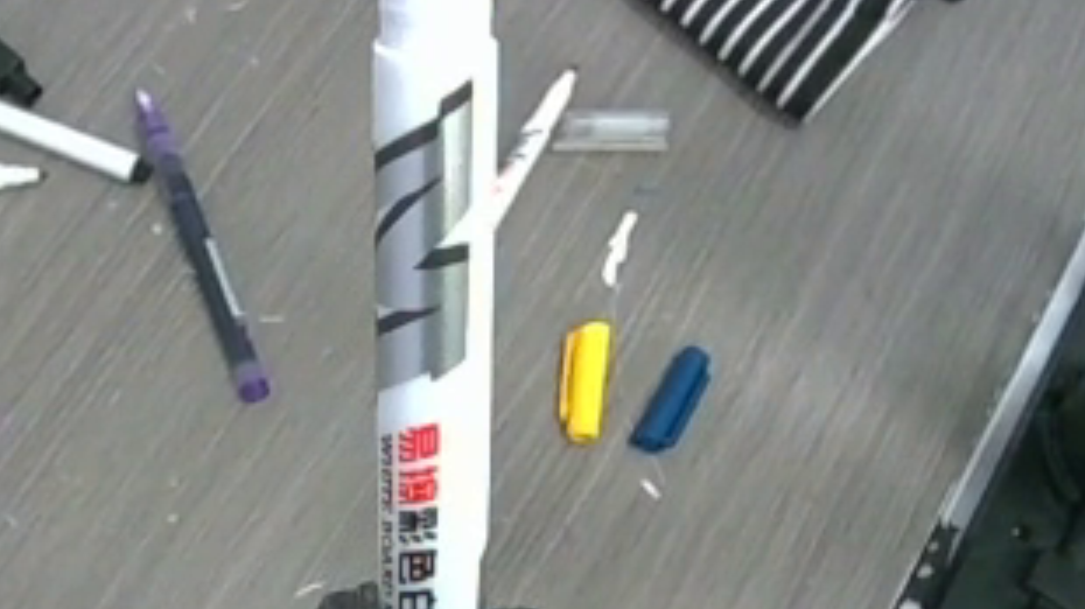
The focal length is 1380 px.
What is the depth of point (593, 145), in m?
0.511
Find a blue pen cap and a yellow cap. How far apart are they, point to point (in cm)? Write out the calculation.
Blue pen cap: at (687, 379), depth: about 48.4 cm
Yellow cap: at (586, 362), depth: about 47.9 cm
Difference in the image plane: about 3.7 cm
Depth difference = 48.4 - 47.9 = 0.5 cm
Straight-line distance = sqrt(difference in the image plane^2 + depth difference^2) = sqrt(3.7^2 + 0.5^2) = 3.7 cm
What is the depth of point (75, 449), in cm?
45.0
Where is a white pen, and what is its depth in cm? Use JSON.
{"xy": [120, 162], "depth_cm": 47.1}
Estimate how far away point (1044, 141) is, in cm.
55.0
